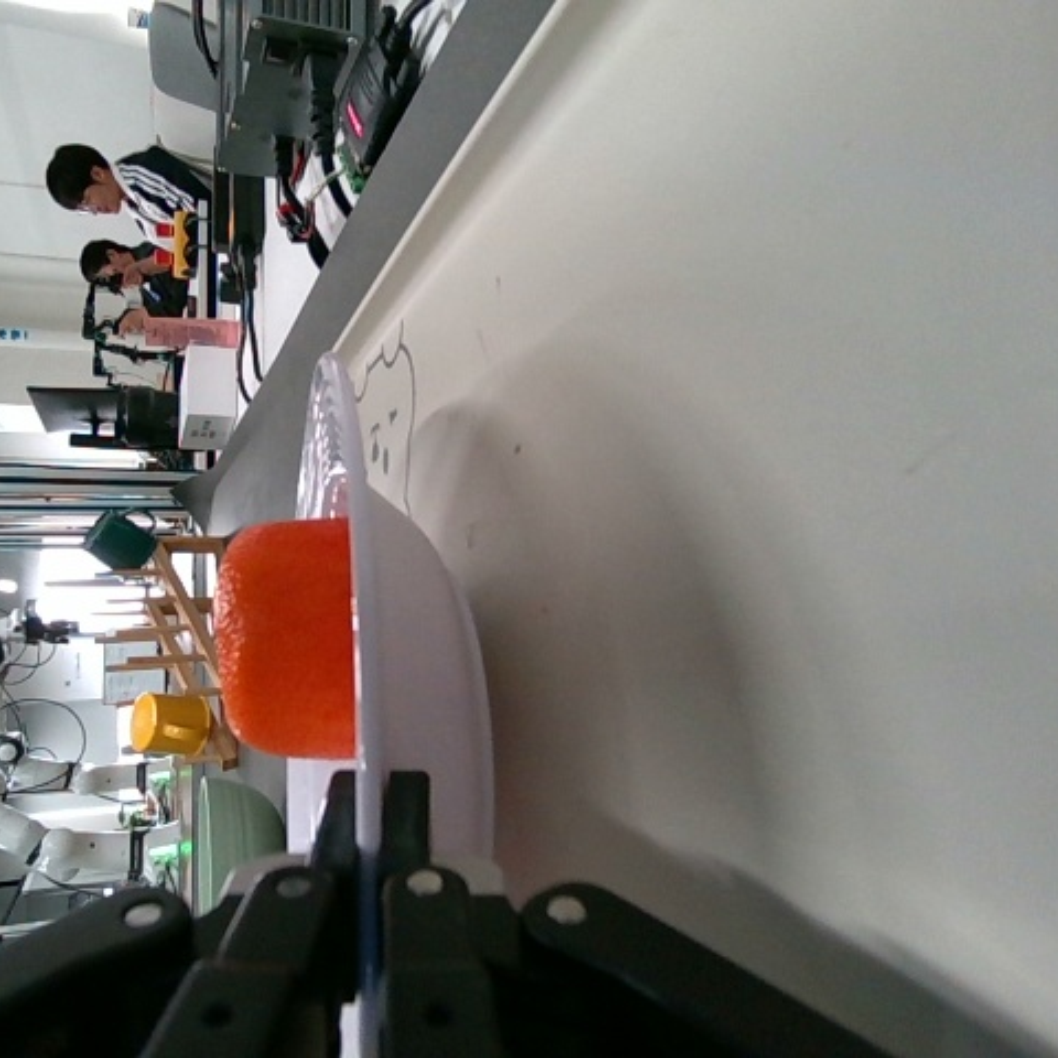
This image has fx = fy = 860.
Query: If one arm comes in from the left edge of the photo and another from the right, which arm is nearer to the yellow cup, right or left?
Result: left
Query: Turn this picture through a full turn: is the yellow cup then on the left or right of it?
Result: left
